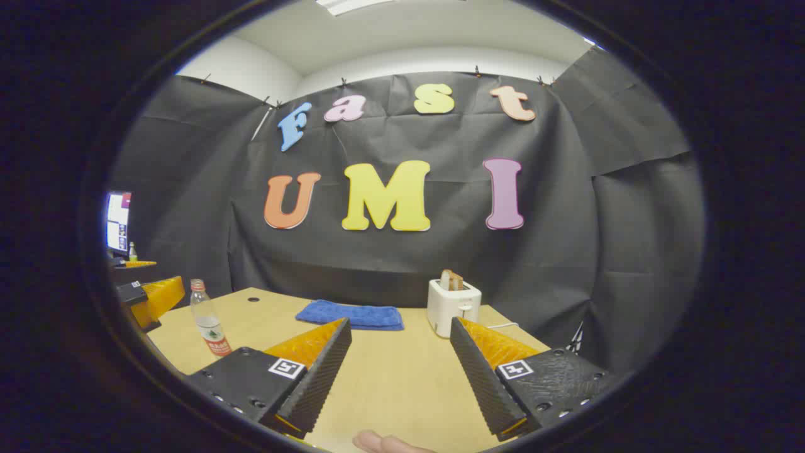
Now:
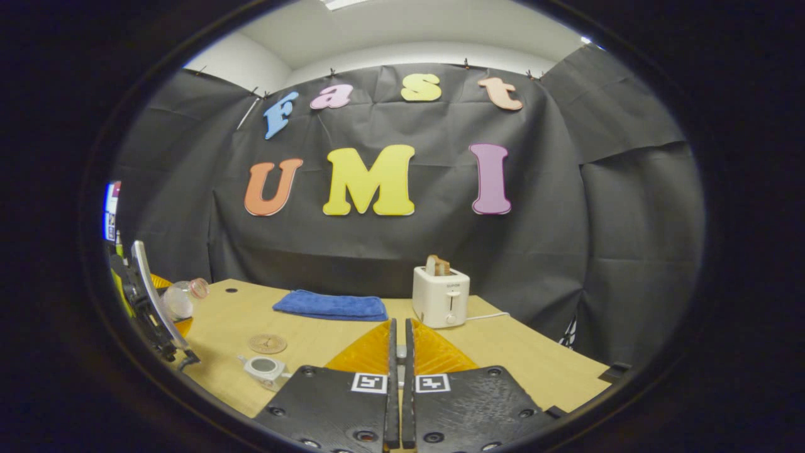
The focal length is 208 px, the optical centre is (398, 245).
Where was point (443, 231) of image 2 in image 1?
[457, 246]
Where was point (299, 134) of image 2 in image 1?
[314, 147]
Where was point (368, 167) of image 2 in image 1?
[385, 183]
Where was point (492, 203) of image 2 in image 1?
[505, 218]
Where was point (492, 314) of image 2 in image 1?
[502, 324]
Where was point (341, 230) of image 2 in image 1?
[359, 244]
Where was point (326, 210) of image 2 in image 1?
[345, 225]
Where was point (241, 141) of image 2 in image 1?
[257, 153]
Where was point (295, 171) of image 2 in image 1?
[314, 185]
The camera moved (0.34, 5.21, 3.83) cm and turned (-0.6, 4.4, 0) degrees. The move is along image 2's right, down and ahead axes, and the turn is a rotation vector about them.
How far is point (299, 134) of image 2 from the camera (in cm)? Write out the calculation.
Same point in image 1: (314, 147)
Lens distortion: too large to triangulate
Depth by eye ~ 78.3 cm
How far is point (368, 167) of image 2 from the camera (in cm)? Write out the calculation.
Same point in image 1: (385, 183)
Lens distortion: too large to triangulate
Depth by eye ~ 75.8 cm
